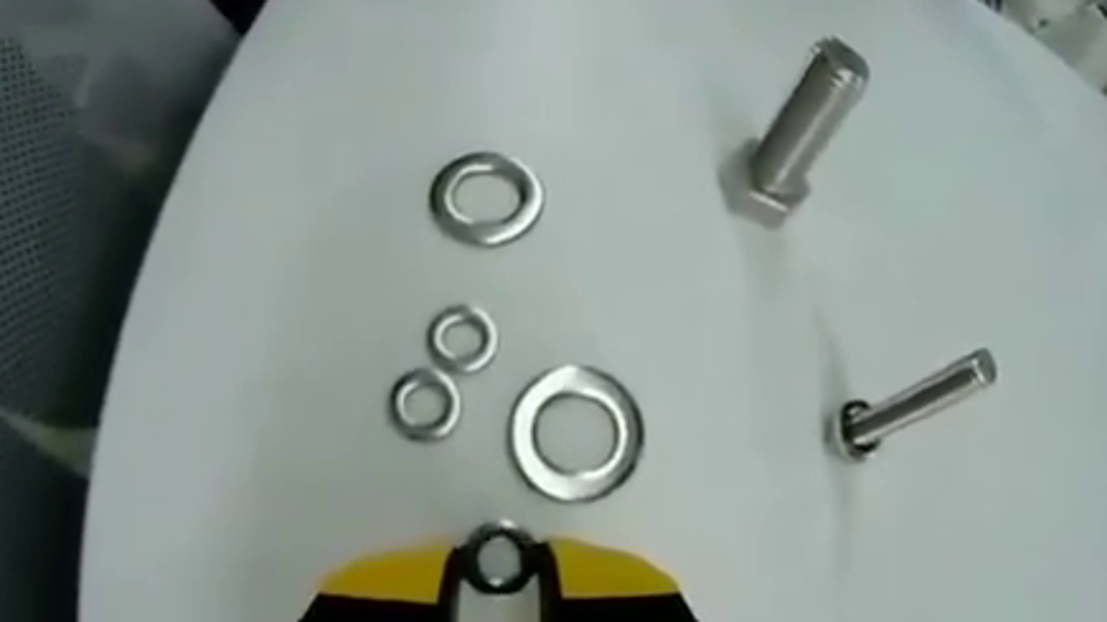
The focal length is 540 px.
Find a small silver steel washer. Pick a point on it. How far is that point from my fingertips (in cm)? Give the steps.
Where the fingertips would meet: pixel (496, 552), depth ≈ 12.5 cm
Small silver steel washer: pixel (463, 316), depth ≈ 15.2 cm
Forward = object depth - fingertip depth = 15.2 - 12.5 = 2.7 cm
Right of the fingertips ≈ -0.9 cm
Down from the fingertips ≈ -5.9 cm
Straight-line distance = √(forward² + right² + down²) = √(2.7² + (-0.9)² + (-5.9)²) = 6.6 cm
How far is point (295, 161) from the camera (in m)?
0.179
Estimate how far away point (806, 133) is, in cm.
13.6
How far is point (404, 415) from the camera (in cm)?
13.9
